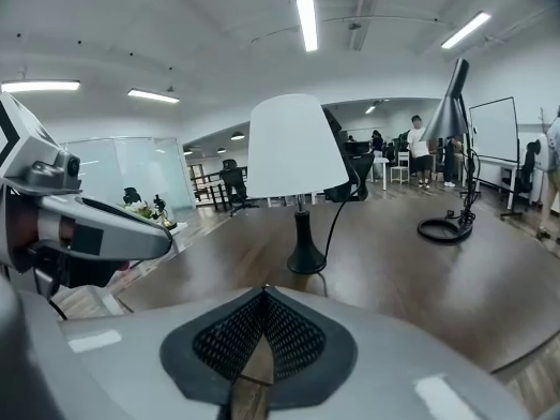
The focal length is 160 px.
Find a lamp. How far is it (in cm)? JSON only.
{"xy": [294, 156], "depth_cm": 24.7}
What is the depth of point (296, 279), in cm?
33.8
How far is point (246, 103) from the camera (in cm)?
347.9
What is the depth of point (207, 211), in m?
4.130
